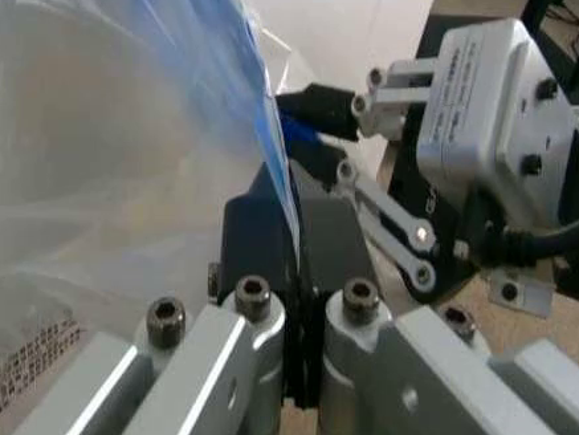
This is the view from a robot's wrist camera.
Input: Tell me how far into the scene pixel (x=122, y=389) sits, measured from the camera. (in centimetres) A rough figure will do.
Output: 7 centimetres
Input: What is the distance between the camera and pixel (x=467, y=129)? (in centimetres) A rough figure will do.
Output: 15 centimetres
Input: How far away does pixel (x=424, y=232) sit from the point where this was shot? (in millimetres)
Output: 202 millimetres
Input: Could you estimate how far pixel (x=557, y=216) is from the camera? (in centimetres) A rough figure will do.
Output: 17 centimetres
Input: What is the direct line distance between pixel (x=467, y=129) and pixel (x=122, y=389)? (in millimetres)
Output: 121 millimetres
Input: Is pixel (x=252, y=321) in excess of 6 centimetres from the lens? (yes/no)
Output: Yes
